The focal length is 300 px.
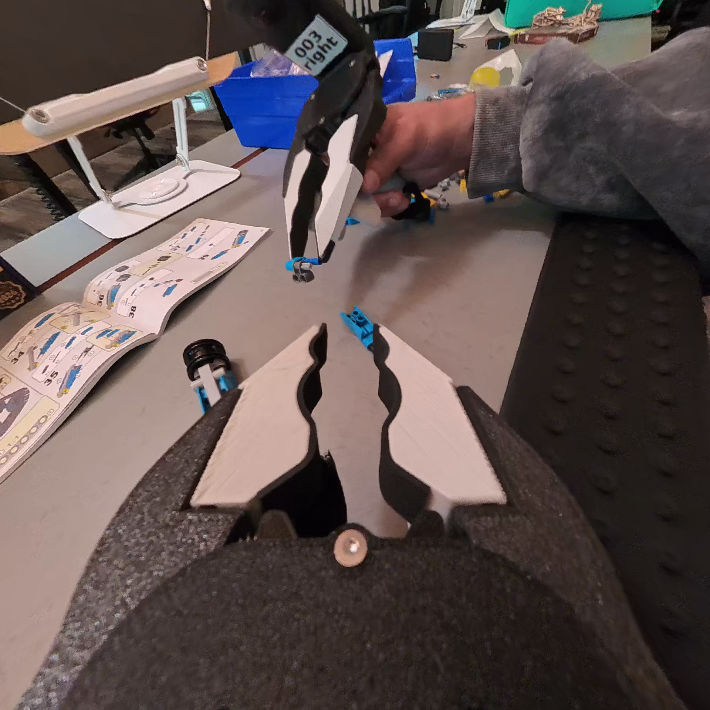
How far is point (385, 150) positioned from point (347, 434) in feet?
0.700

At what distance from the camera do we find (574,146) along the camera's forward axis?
0.755 feet

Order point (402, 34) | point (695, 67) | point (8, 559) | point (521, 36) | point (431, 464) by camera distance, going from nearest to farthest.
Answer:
point (431, 464) → point (8, 559) → point (695, 67) → point (521, 36) → point (402, 34)

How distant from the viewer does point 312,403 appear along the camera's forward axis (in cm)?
10.4

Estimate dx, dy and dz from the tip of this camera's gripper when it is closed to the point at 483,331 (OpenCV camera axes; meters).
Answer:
(0.101, -0.004, 0.082)

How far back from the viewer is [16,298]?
0.332 meters

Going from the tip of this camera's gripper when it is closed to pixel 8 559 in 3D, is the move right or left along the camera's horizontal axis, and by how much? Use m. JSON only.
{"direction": "left", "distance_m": 0.205}

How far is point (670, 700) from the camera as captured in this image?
4.0 centimetres

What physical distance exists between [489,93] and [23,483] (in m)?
0.462

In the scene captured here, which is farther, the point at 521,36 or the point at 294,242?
the point at 521,36

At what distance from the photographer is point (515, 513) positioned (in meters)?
0.061

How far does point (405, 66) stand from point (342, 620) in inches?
28.96

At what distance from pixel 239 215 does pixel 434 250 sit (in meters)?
0.274

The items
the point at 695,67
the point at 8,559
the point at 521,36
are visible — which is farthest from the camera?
the point at 521,36

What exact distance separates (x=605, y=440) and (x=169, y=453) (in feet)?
0.640

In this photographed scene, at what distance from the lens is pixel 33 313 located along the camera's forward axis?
0.327 meters

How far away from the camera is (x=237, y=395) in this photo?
91 millimetres

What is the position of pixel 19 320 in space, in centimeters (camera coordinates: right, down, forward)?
(-36.5, -3.8, 32.3)

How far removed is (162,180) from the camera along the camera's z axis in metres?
0.493

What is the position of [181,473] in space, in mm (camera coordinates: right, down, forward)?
(-40, 27, 68)

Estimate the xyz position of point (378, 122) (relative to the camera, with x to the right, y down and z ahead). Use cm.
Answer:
(1.6, -15.8, 20.3)

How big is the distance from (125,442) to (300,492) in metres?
0.212

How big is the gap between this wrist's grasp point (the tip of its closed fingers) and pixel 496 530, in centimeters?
11.0

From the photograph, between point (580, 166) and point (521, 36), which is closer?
point (580, 166)

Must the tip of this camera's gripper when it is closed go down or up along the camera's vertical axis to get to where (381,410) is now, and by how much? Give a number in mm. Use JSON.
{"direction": "down", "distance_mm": 52}

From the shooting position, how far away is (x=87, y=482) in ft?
0.656

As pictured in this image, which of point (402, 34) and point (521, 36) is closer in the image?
point (521, 36)
